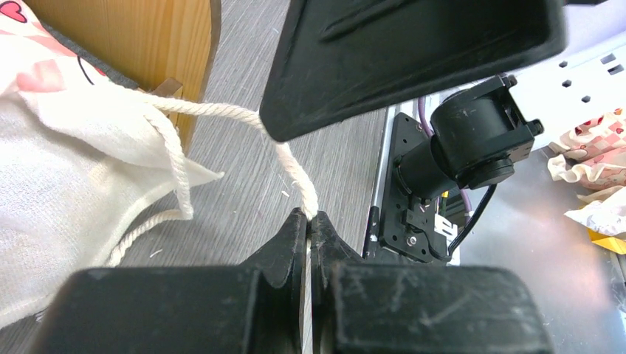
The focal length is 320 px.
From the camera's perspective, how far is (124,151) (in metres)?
0.140

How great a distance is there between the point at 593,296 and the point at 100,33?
68.4 centimetres

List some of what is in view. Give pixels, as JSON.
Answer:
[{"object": "rough twisted cord", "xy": [295, 169]}]

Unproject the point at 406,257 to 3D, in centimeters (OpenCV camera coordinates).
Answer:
(10.1, 8.5, 34.4)

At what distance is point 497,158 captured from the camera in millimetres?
277

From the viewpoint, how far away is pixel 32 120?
124mm

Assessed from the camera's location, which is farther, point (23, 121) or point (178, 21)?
point (178, 21)

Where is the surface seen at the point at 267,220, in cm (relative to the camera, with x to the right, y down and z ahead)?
(-4.1, 3.8, 29.2)

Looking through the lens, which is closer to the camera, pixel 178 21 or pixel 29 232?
pixel 29 232

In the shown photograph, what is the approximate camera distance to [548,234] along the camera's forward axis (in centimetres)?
50.2

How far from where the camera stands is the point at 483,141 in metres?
0.275

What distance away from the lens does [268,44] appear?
1.281 feet

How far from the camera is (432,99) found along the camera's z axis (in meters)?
0.496

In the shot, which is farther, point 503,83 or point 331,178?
point 331,178

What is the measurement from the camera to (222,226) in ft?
0.889

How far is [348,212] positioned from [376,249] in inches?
1.89

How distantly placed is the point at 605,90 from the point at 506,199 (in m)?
0.281

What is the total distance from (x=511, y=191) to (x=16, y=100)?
581mm
